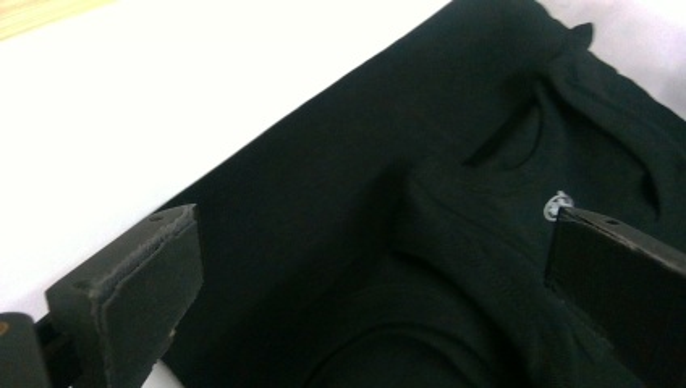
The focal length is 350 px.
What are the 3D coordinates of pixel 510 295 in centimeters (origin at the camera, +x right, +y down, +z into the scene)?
(8.7, 5.3, 18.0)

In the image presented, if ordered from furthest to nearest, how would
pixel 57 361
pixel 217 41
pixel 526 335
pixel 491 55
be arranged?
1. pixel 491 55
2. pixel 217 41
3. pixel 526 335
4. pixel 57 361

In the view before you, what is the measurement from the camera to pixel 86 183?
159 millimetres

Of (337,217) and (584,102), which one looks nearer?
(337,217)

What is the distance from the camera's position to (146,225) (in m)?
0.076

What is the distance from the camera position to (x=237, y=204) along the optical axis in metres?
0.169

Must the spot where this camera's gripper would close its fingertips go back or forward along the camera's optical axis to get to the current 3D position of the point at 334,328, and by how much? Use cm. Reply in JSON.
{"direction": "forward", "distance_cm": 4.2}

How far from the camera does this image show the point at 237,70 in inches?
8.14

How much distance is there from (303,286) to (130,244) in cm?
10.1

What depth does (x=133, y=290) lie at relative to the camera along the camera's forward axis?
6.1cm

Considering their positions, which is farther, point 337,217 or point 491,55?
point 491,55

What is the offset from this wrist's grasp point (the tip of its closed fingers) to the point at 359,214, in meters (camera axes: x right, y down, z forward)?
(-0.001, 0.004, 0.068)

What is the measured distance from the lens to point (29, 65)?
178 mm

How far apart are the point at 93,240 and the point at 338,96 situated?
0.476 feet

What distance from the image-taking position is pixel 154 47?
0.200 metres

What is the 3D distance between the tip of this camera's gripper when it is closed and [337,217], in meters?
0.066

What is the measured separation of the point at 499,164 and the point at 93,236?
0.719 ft

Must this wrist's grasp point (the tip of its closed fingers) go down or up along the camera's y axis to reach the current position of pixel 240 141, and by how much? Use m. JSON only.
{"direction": "up", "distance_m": 0.034}

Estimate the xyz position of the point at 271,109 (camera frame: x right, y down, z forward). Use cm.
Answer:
(-4.0, -4.8, 20.0)

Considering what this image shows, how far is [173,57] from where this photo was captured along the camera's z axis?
20.0 cm

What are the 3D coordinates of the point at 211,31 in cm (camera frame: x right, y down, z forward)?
(-8.1, -10.0, 21.6)

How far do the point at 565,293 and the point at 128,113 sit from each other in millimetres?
199

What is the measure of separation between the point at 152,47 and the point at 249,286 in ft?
0.491

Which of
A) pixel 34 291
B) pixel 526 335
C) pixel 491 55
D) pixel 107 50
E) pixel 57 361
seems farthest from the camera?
pixel 491 55

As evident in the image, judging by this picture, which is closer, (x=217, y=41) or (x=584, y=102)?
(x=217, y=41)

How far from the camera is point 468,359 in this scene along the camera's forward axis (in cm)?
16.1

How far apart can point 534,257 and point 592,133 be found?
122mm
